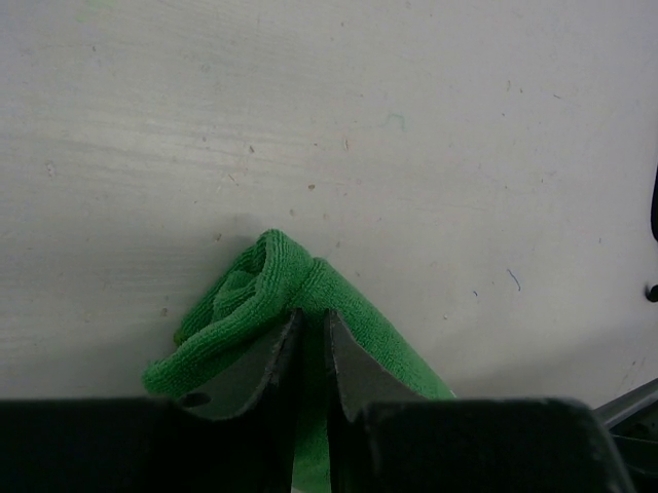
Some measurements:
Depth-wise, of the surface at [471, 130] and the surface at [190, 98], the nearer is the surface at [190, 98].
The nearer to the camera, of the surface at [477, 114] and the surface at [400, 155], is the surface at [400, 155].
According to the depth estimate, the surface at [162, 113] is 150 mm from the camera.
